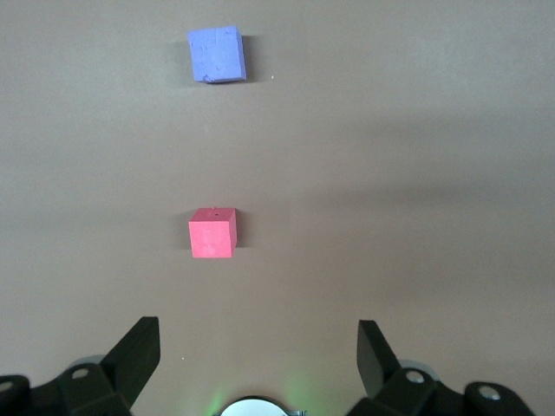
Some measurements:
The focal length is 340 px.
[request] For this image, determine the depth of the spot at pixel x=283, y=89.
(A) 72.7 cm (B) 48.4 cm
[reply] (B) 48.4 cm
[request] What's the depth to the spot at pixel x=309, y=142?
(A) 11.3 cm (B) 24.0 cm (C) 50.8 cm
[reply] (C) 50.8 cm
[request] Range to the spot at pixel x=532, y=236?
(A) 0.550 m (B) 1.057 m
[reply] (A) 0.550 m
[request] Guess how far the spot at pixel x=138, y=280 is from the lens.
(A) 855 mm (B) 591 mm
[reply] (B) 591 mm
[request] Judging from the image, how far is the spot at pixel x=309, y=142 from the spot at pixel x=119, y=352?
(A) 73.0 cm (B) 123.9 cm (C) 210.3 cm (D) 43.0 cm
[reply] (D) 43.0 cm
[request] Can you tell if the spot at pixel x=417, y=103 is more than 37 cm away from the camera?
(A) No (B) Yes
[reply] (B) Yes
